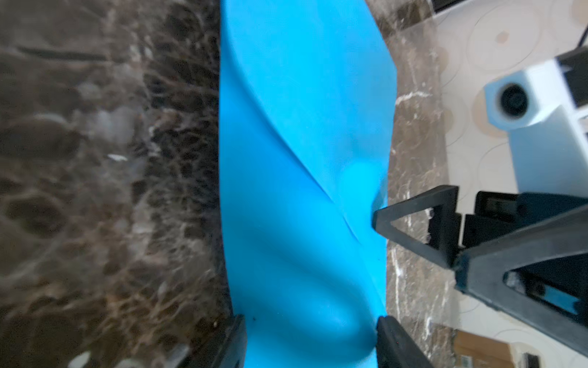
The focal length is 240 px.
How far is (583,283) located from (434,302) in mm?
253

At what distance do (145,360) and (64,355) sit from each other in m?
0.020

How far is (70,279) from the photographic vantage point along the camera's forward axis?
0.067m

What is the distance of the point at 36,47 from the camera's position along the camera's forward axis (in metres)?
0.066

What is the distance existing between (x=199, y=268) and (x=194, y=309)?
0.013 meters

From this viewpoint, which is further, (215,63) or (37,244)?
(215,63)

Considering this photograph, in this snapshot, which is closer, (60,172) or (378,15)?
(60,172)

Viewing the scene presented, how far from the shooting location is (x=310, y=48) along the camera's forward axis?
0.433 ft

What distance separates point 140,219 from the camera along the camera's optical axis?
0.260ft

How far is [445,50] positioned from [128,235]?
587mm

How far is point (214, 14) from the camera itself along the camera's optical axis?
10.3 centimetres

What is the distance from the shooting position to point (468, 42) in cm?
44.3

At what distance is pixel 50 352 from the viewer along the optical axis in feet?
0.207

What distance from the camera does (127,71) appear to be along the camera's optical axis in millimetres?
80

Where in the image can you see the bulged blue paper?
(303,160)

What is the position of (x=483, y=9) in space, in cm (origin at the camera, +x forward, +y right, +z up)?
(42.5, 34.4, 29.5)

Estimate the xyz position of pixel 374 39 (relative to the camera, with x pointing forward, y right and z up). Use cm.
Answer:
(21.3, 7.2, 11.8)
